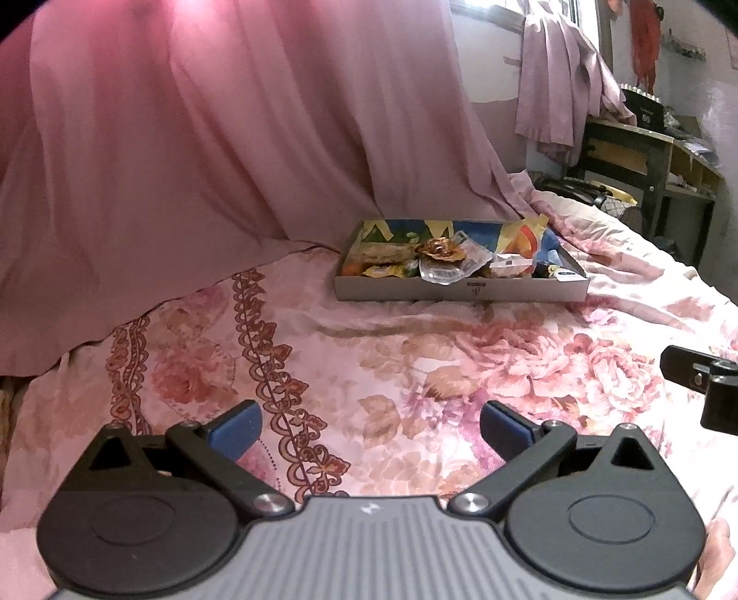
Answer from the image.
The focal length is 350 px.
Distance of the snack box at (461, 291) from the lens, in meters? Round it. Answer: ~0.42m.
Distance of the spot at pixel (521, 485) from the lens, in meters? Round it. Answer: ~0.06m.
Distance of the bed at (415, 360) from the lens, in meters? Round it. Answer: ~0.35m.
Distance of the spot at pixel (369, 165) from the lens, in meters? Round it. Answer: ~0.62m.
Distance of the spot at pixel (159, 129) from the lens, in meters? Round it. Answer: ~0.42m.
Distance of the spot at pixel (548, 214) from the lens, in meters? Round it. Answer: ~0.61m.
